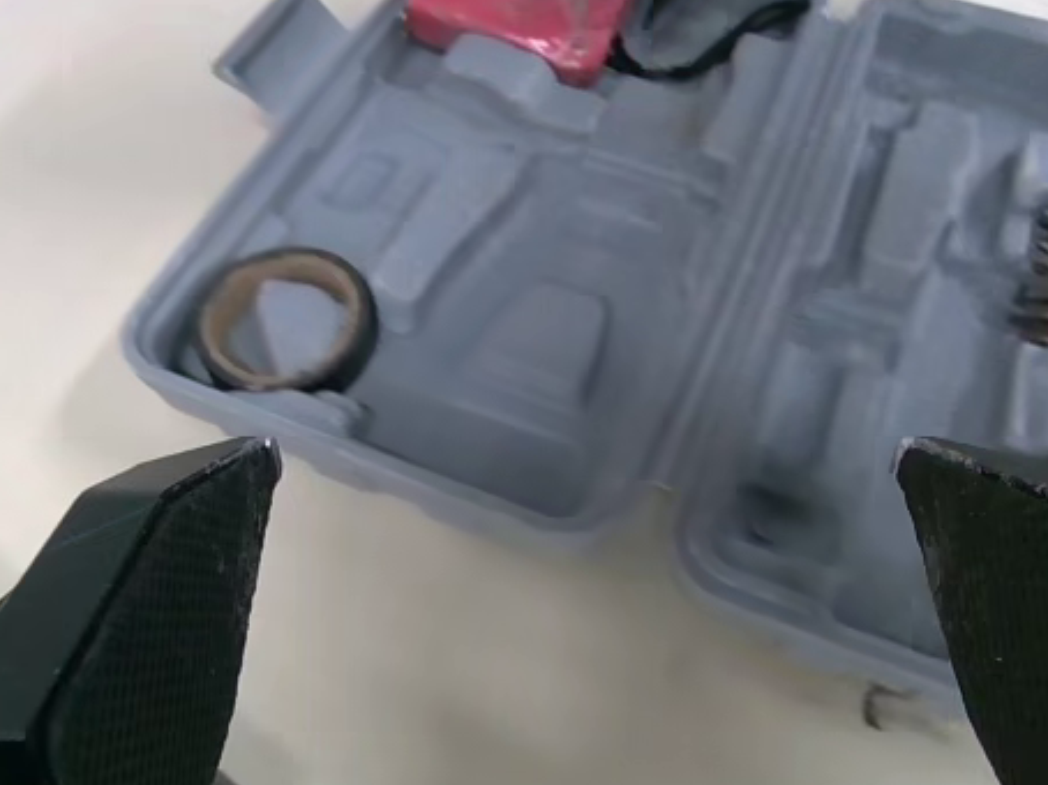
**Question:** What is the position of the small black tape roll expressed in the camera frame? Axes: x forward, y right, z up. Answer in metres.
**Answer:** (0.224, -0.045, 0.031)

